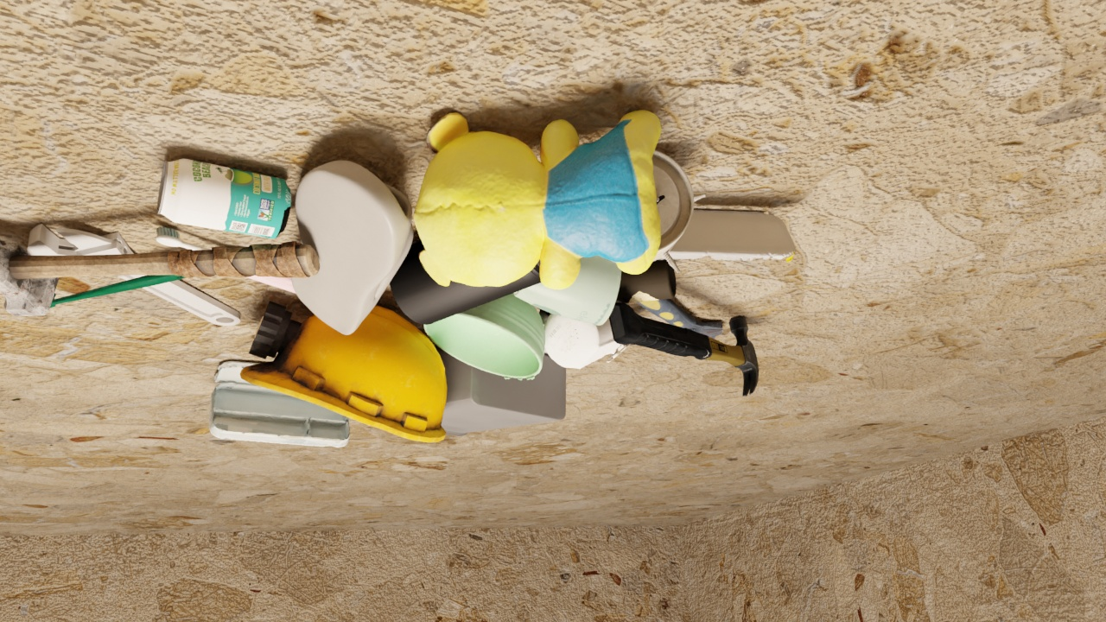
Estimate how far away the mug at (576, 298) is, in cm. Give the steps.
Edges: (514, 292), (608, 317)
True size ≈ 10.9 cm
Size in the image = √((608 - 514)² + (317 - 292)²) = 97 px
Focal length ≈ 790 px
Depth = focal length · true size / size in the image = 790 · 10.9 / 97 = 88.8 cm
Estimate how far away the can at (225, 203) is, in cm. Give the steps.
Edges: (162, 187), (289, 209)
True size ≈ 11.2 cm
Size in the image = √((289 - 162)² + (209 - 187)²) = 129 px
Depth = focal length · true size / size in the image = 790 · 11.2 / 129 = 68.6 cm
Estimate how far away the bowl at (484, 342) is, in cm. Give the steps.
Edges: (424, 331), (545, 331)
True size ≈ 14.4 cm
Size in the image = 545 - 424 = 121 px
Depth = focal length · true size / size in the image = 790 · 14.4 / 121 = 94.0 cm
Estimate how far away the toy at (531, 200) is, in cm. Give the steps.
Edges: (414, 212), (659, 212)
True size ≈ 20.3 cm
Size in the image = 659 - 414 = 245 px
Depth = focal length · true size / size in the image = 790 · 20.3 / 245 = 65.5 cm
